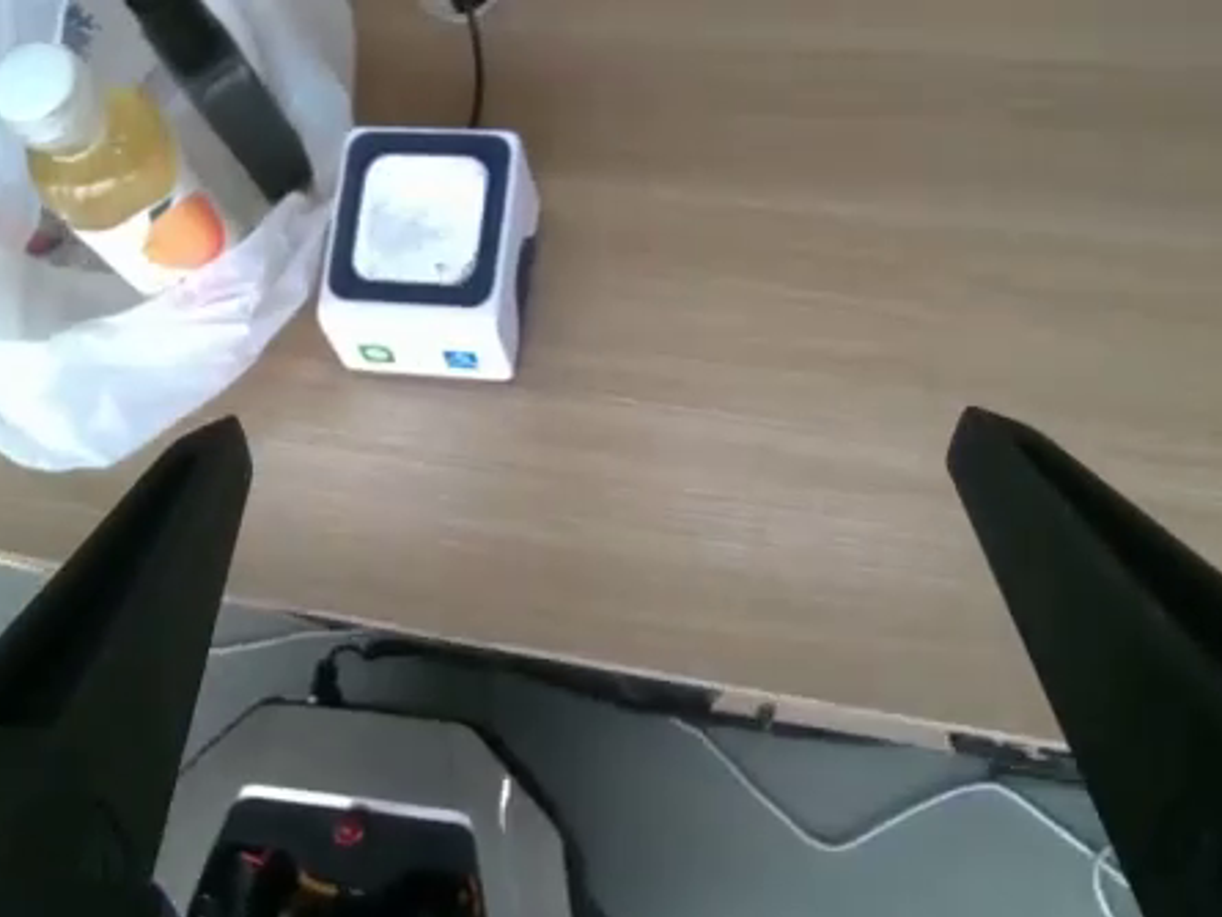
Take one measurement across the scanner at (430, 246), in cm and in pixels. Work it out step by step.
Physical span ≈ 12.2 cm
Edges: (411, 376), (448, 131)
Apparent span = √((448 - 411)² + (376 - 131)²) = 248 px
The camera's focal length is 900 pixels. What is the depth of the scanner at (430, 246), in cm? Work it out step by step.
Distance from the camera = focal length · physical span / apparent span = 900 · 12.2 / 248 = 44.3 cm
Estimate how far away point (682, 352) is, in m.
0.46
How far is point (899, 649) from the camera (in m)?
0.41
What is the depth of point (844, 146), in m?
0.49
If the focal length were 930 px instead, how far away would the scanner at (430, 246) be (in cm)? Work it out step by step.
Distance from the camera = focal length · physical span / apparent span = 930 · 12.2 / 248 = 45.8 cm
